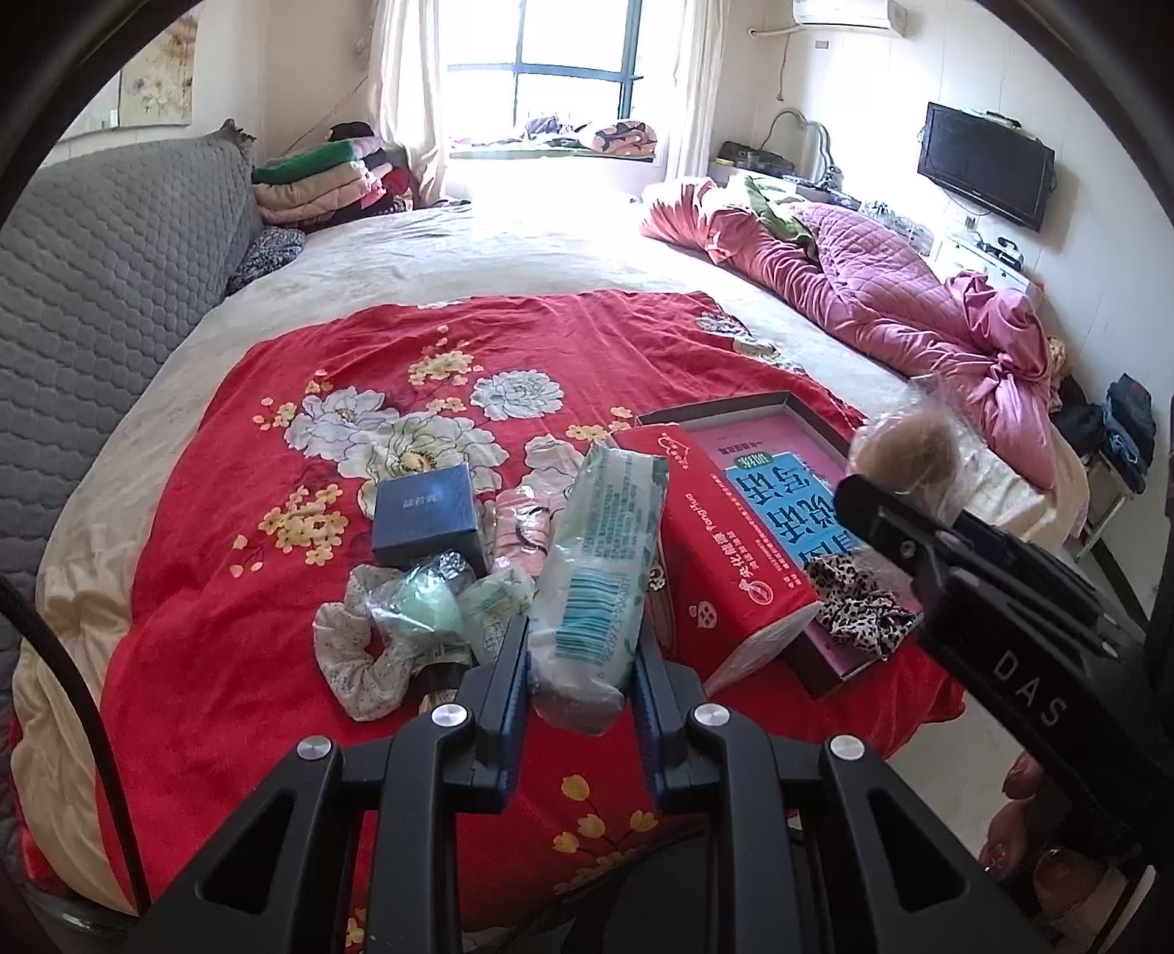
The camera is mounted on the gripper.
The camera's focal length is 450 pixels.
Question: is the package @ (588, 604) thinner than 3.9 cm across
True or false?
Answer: True

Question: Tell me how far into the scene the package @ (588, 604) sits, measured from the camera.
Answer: About 10.6 cm

